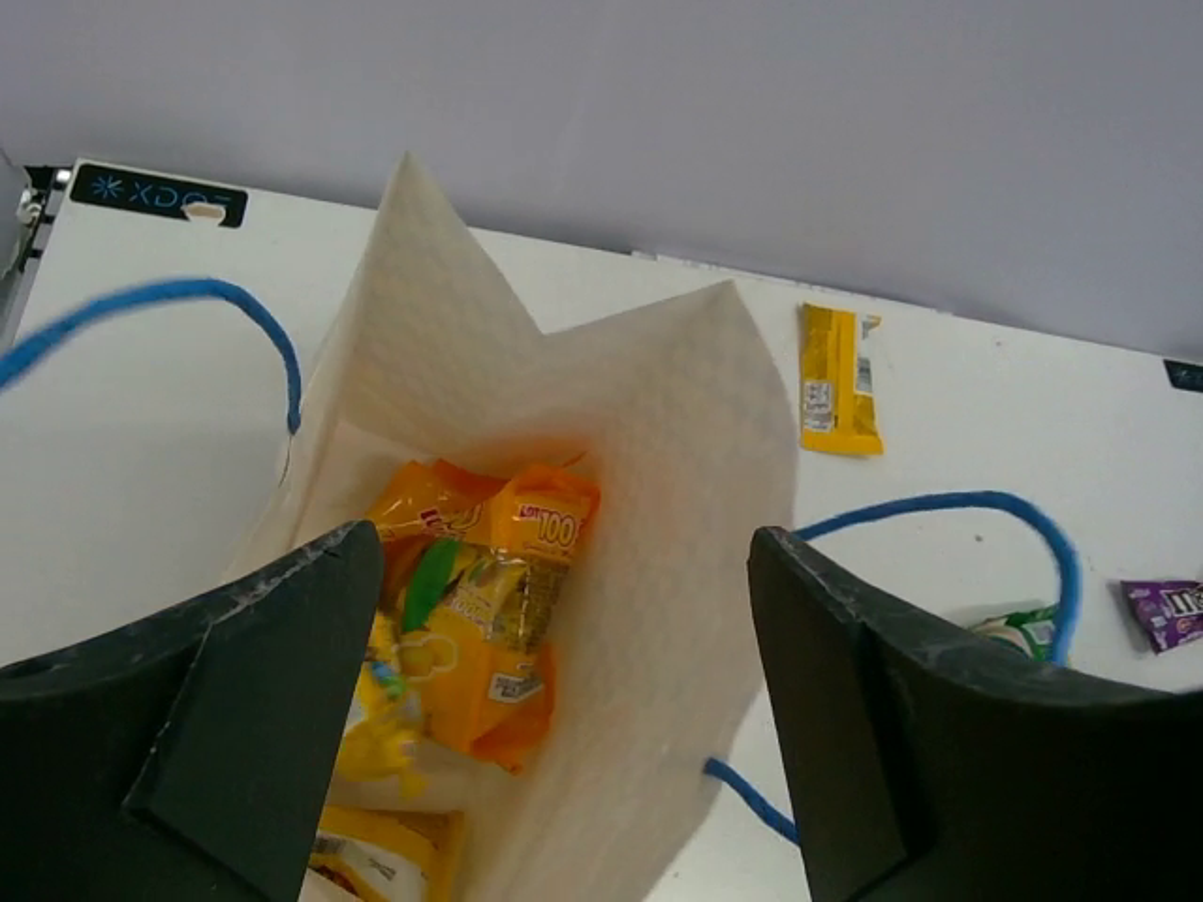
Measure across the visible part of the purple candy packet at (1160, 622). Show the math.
Real size ≈ 6.0 cm
Edges: (1160, 581), (1160, 653)
Size in pixels = 653 − 581 = 72 px
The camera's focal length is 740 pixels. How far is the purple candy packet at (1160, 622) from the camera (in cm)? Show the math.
Distance = focal length × real size / size in pixels = 740 × 6.0 / 72 = 61.7 cm
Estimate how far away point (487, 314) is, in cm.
29.3
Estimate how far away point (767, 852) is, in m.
0.465
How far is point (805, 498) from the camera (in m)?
0.569
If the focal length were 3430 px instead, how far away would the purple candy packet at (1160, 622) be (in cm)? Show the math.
Distance = focal length × real size / size in pixels = 3430 × 6.0 / 72 = 285.8 cm
